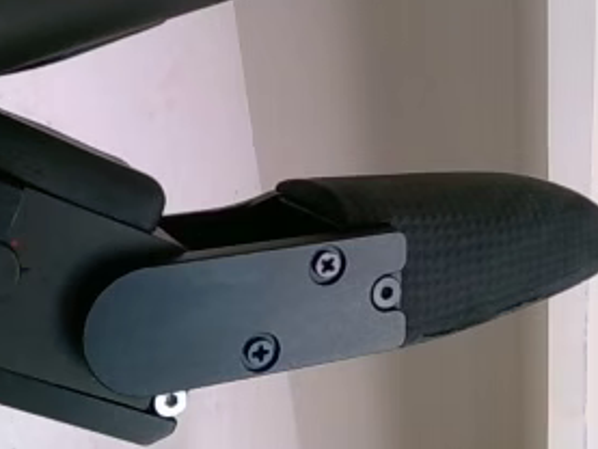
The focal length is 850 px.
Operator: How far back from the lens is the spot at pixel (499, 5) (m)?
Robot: 0.457 m
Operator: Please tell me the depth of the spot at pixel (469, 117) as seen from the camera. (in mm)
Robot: 497 mm
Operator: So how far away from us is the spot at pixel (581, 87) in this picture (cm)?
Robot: 46.5 cm
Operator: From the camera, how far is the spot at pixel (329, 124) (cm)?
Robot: 50.7 cm
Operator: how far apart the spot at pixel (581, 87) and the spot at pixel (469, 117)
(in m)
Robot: 0.062 m
